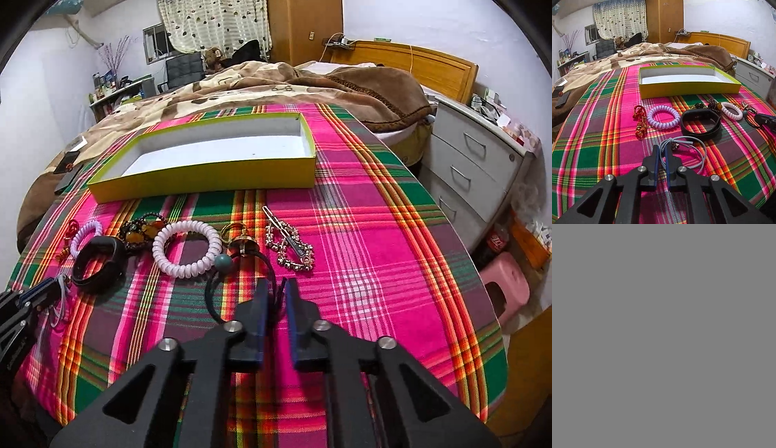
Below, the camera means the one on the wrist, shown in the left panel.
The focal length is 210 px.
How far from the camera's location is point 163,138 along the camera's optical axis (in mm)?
294

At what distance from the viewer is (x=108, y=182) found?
0.607 ft

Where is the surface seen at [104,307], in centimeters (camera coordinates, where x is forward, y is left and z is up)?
(11.6, 13.1, -5.9)

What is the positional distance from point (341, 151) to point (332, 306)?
0.673 feet

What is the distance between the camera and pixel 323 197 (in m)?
0.189

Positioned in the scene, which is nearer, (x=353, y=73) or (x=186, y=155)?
(x=186, y=155)

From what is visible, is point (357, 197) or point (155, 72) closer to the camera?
point (357, 197)

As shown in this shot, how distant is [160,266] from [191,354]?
0.300ft

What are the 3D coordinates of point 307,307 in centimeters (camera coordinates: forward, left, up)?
(9.0, -1.5, -3.4)

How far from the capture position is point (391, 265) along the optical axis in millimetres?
135

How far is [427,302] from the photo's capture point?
0.111 meters

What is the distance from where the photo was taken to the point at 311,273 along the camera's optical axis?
0.136m

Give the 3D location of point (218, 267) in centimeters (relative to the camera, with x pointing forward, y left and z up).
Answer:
(13.5, 3.6, -2.4)

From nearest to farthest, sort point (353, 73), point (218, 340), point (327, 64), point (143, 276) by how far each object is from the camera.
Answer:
point (218, 340) < point (143, 276) < point (353, 73) < point (327, 64)

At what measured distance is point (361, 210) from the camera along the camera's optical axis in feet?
0.574

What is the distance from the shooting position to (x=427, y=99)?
0.550 meters

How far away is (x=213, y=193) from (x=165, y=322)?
5.12 inches

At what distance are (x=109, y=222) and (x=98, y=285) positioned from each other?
0.094 m

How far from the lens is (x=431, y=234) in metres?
0.151

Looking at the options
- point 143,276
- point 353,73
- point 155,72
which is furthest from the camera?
point 155,72

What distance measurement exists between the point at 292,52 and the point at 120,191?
2050 millimetres

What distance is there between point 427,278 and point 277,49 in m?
2.541
